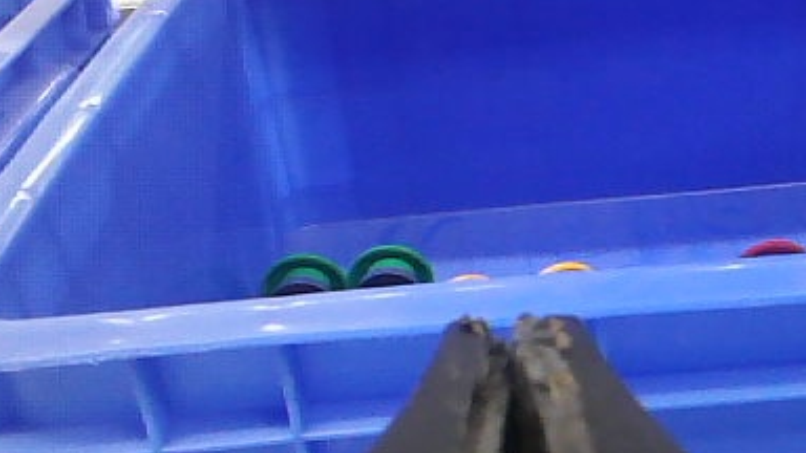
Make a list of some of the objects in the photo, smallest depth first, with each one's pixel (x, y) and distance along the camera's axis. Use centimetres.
1. green round object: [305, 271], 44.9 cm
2. green round object: [387, 263], 45.1 cm

